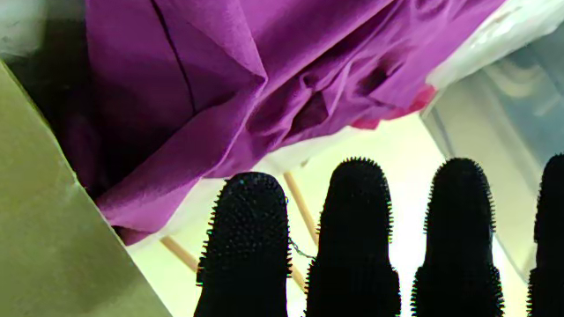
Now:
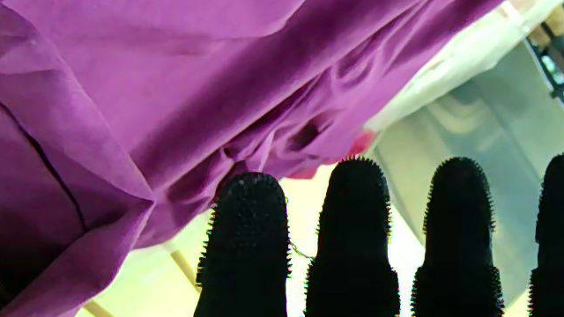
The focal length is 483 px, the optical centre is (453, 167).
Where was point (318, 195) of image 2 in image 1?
[377, 150]
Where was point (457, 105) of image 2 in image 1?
[515, 68]
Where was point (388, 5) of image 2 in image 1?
out of view
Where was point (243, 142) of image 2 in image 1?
[323, 70]
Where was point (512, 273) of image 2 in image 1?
out of view
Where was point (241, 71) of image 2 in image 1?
out of view
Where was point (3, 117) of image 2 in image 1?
out of view
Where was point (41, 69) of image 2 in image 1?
out of view
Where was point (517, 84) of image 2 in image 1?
out of view
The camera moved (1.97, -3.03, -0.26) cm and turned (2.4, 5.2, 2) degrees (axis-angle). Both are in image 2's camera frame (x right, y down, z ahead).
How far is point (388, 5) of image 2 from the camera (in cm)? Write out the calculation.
Same point in image 1: out of view, so can't triangulate
Depth ≈ 23.6 cm
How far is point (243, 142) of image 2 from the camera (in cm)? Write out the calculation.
Same point in image 1: (323, 70)
Lens distortion: small
With the camera's turn undone = (323, 70) rotated by (-2.4, -5.2, -2) degrees = (273, 94)
Shift in y = 94 - 142 = -48 px
Pixels from centre = 94 - 167 = -73 px
Depth = (focal length * move down - pixels from centre * move ahead) / shift = (483 * (-3.03) - (-73) * (-0.26)) / (-48) = (-1463.49 - 18.98) / (-48) = -1482.47 / (-48) = 30.9 cm
